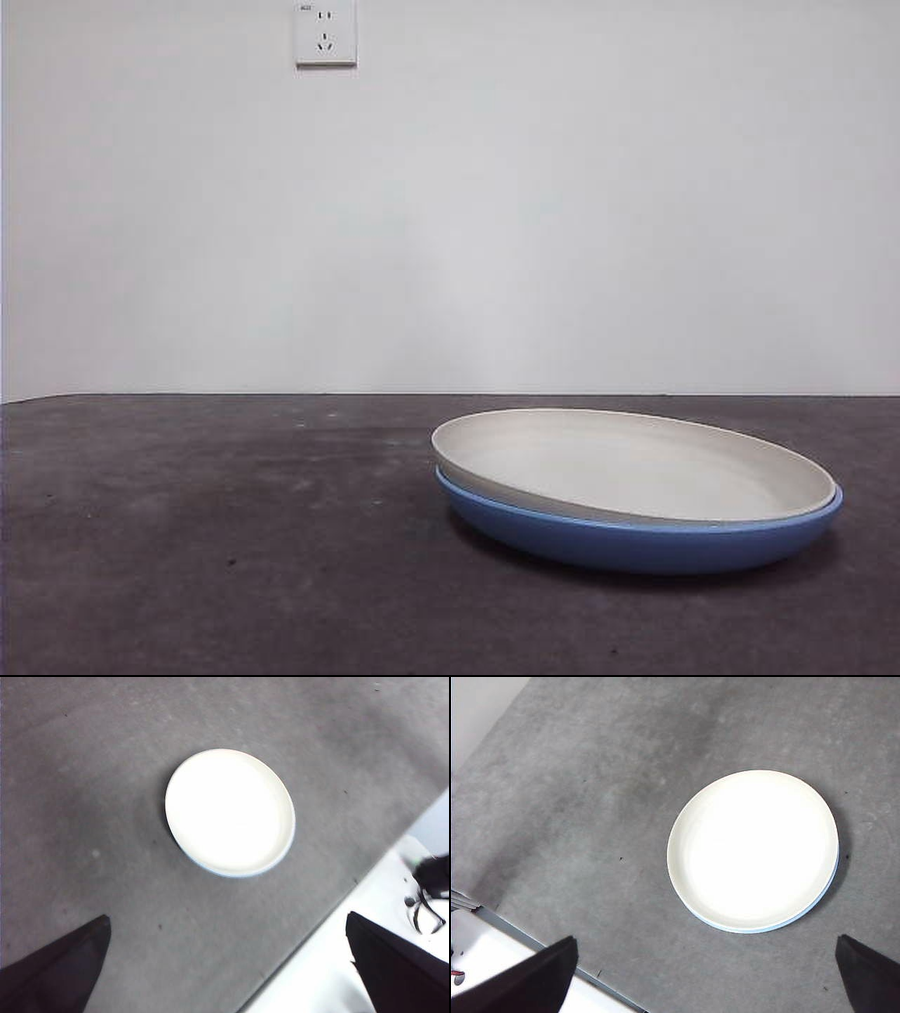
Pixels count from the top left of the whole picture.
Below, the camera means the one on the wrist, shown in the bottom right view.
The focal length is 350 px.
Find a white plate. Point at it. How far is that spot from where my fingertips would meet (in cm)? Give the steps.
Where the fingertips would meet: pixel (709, 946), depth ≈ 12.3 cm
White plate: pixel (753, 850), depth ≈ 43.7 cm
Forward = object depth - fingertip depth = 43.7 - 12.3 = 31.4 cm
Right of the fingertips ≈ 5.7 cm
Down from the fingertips ≈ -4.4 cm
Straight-line distance = sqrt(forward^2 + right^2 + down^2) = sqrt(31.4^2 + 5.7^2 + (-4.4)^2) = 32.2 cm
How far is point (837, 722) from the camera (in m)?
0.481
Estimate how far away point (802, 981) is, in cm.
36.5
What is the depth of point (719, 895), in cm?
42.4
